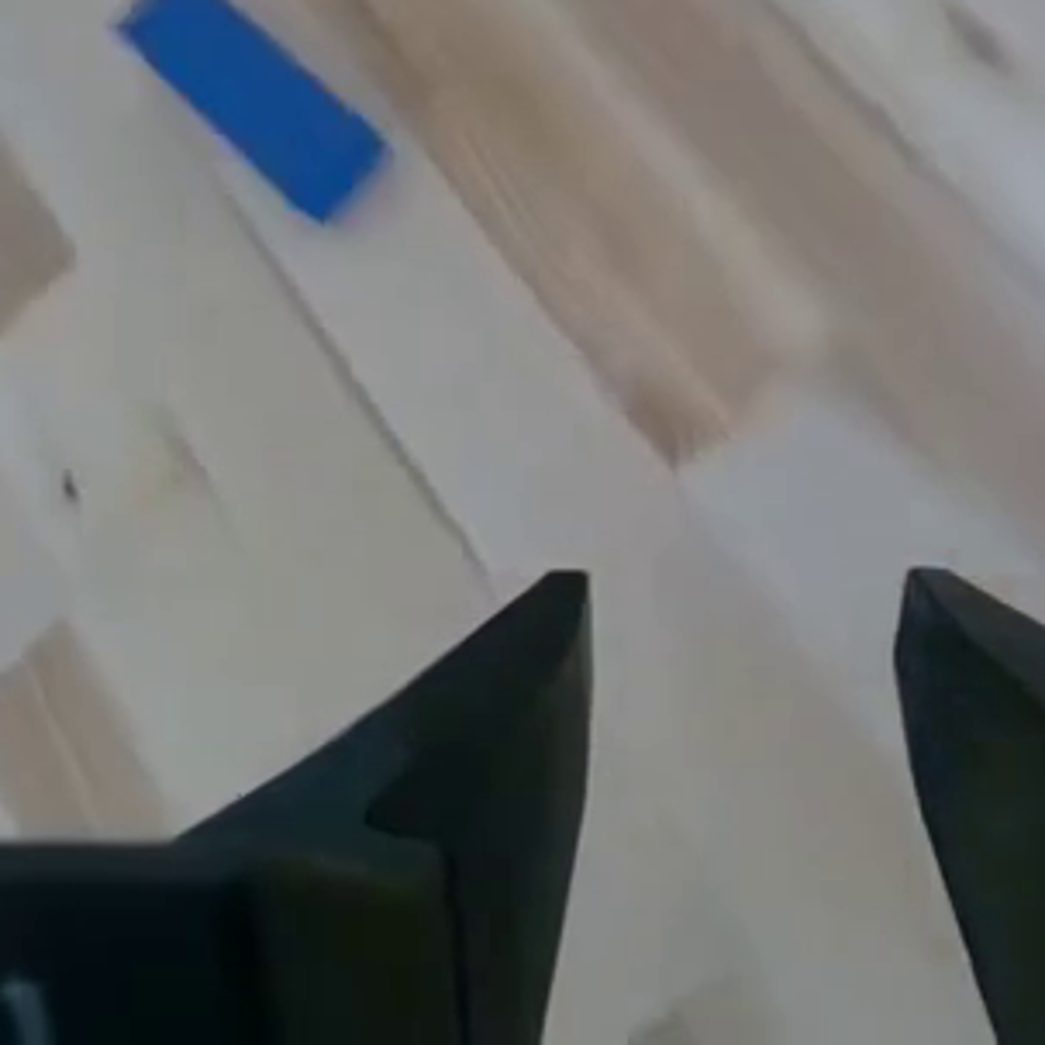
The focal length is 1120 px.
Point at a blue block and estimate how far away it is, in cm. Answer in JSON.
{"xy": [256, 94], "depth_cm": 29.4}
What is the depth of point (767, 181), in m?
0.246
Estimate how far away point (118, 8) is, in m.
0.320
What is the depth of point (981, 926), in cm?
8.4
